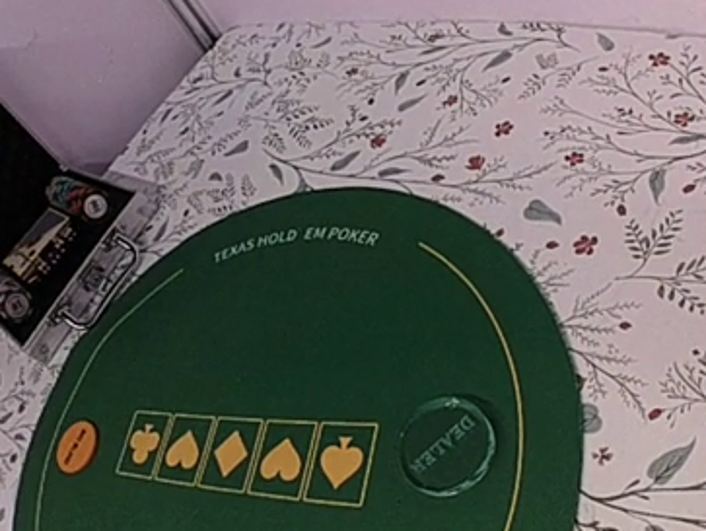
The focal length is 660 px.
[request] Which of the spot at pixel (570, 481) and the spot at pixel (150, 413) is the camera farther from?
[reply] The spot at pixel (150, 413).
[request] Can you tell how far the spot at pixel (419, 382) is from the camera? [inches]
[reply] Around 16.5 in.
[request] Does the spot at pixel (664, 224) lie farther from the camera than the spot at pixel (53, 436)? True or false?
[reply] False.
